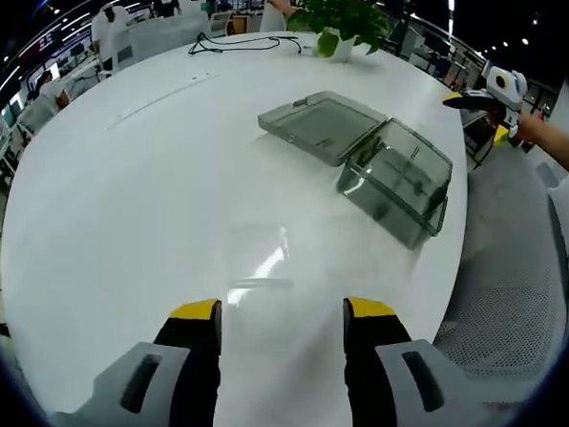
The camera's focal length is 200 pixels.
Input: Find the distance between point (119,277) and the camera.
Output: 13.6cm.
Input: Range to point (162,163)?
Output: 21.1cm.
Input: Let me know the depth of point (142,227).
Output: 16.6cm.
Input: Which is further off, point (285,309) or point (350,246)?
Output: Point (350,246).
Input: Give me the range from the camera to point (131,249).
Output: 15.2cm.
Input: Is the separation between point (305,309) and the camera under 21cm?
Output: Yes.
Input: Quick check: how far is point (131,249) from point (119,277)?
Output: 3.1cm.
